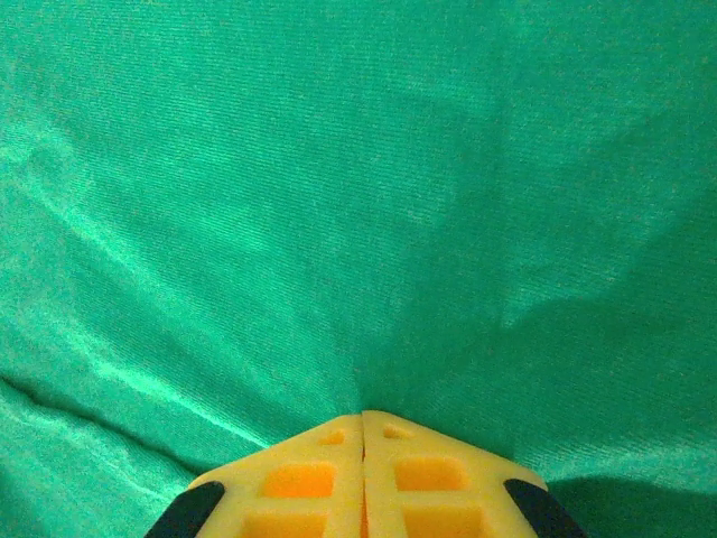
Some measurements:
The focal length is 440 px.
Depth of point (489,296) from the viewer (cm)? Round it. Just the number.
8

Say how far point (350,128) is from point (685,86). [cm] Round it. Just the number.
5

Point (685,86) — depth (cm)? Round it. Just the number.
6

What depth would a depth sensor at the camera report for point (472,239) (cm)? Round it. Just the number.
7

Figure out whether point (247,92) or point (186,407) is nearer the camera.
point (247,92)

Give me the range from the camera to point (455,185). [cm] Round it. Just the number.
7

